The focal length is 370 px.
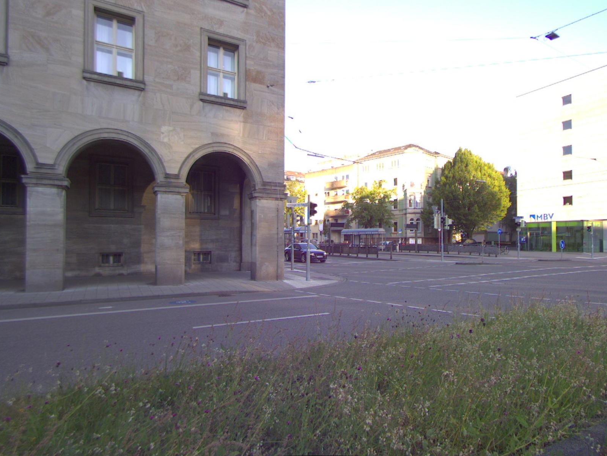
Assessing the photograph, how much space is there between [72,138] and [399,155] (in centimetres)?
5808

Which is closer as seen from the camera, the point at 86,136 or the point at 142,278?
the point at 86,136

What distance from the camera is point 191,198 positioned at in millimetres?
17373

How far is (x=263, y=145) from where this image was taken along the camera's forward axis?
49.6ft

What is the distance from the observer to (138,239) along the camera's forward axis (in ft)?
52.9

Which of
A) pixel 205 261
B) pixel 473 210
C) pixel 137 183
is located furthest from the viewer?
pixel 473 210

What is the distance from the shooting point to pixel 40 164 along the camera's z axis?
460 inches

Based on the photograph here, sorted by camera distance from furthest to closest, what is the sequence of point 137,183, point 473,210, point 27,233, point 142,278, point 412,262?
point 473,210, point 412,262, point 137,183, point 142,278, point 27,233

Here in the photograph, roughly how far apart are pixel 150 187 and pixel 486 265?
17571 mm

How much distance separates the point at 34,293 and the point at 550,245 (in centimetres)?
5316

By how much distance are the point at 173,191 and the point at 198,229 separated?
13.2ft

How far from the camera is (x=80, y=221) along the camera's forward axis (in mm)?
15196

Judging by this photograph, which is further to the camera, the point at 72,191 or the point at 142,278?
the point at 72,191

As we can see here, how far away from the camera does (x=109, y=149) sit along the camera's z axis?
617 inches

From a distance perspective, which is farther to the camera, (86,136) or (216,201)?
(216,201)

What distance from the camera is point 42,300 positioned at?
10250 millimetres

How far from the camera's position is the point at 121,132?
12.7 metres

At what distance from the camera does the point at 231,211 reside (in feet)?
58.9

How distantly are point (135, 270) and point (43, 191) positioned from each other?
5181mm

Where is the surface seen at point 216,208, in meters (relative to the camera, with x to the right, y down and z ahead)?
(-4.02, -0.89, 17.60)

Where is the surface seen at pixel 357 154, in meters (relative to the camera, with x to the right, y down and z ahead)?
(10.76, -13.93, 73.94)

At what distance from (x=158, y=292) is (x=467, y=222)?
54.7 metres

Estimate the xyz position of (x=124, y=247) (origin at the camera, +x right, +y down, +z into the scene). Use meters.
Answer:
(-7.41, 0.79, 15.86)
